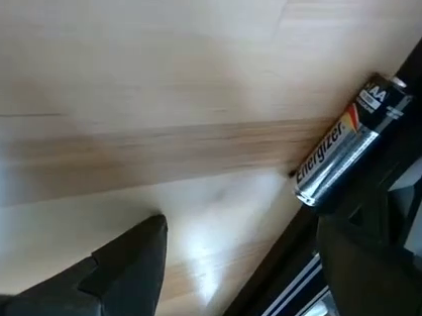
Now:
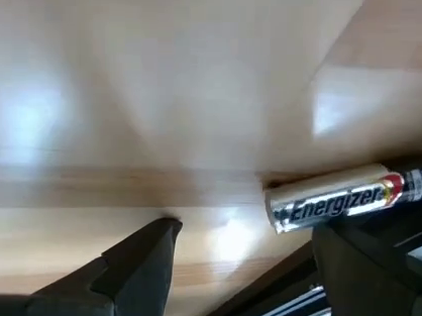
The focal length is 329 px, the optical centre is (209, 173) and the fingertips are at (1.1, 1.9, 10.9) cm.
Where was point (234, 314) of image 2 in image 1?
out of view
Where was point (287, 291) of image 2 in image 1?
[285, 273]
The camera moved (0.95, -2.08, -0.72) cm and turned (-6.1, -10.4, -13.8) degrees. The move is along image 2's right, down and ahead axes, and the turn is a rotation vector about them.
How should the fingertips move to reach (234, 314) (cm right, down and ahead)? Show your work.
Match in image 1: out of view, so can't triangulate
Depth by eye ≈ 21.2 cm
Right of the camera = (x − centre x) × depth / focal length = (234 − 209) × 21.2 / 329 = 1.6 cm
Down from the camera = (y − centre y) × depth / focal length = (314 − 173) × 21.2 / 329 = 9.1 cm
From the fingertips = (right, down, depth) − fingertips = (1.6, 9.1, 21.2) − (1.1, 1.9, 10.9) = (0.5, 7.2, 10.3) cm
If I closed now, would that point be between the fingertips? no
